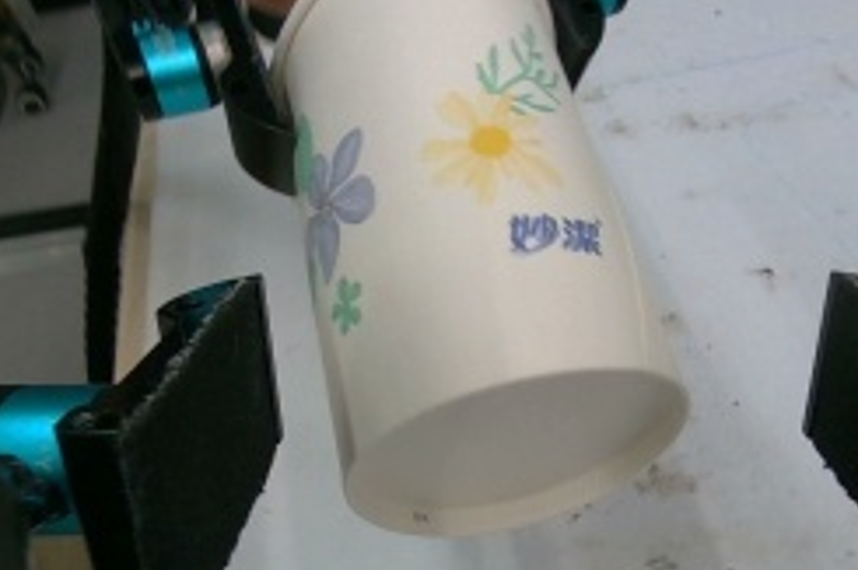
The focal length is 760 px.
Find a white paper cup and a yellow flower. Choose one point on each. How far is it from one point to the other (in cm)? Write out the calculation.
White paper cup: pixel (506, 393), depth ≈ 10.1 cm
Yellow flower: pixel (492, 155), depth ≈ 11.0 cm
Gap in the image plane ≈ 3.4 cm
Depth gap = 11.0 - 10.1 = 0.9 cm
Straight-line distance = √(gap in the image plane² + depth gap²) = √(3.4² + 0.9²) = 3.5 cm
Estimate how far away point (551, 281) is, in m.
0.104
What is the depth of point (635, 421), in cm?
11.5
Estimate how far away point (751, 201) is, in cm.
35.0
